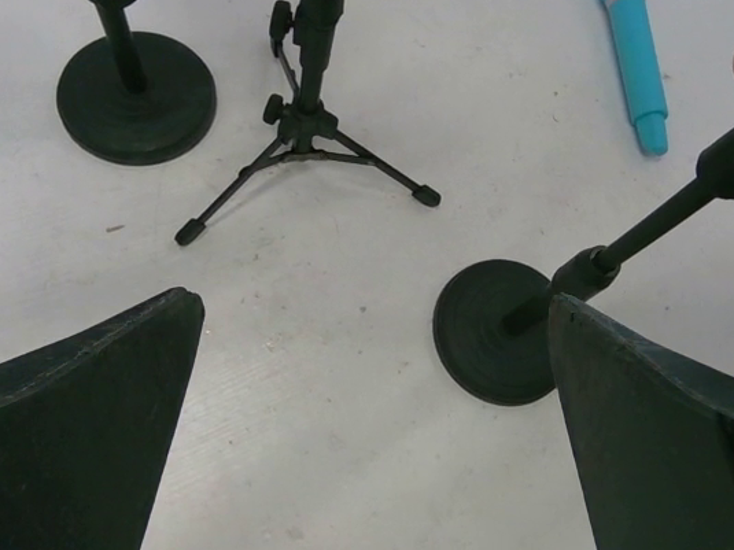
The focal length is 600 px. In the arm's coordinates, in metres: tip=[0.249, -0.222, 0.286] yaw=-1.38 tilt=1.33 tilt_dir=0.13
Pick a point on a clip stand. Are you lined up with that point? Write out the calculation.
Clip stand: at (135, 91)
Going straight down, the gripper lands at: (288, 432)
Gap right in the image ~ -0.134 m
Gap up in the image ~ 0.233 m
Image right, in the arm's axes = (cos(yaw), sin(yaw)) = (cos(-1.38), sin(-1.38)) = (0.190, -0.982)
Image up, in the arm's axes = (-sin(yaw), cos(yaw)) = (0.982, 0.190)
Move = gap right * image right + gap up * image up = -0.134 * (0.190, -0.982) + 0.233 * (0.982, 0.190) = (0.203, 0.176) m
Target = tip + move = (0.249, -0.222) + (0.203, 0.176) = (0.452, -0.046) m
Distance to move = sqrt(0.203**2 + 0.176**2) = 0.269 m
Lined up (within 0.02 m)? 0.269 >= 0.02, so no
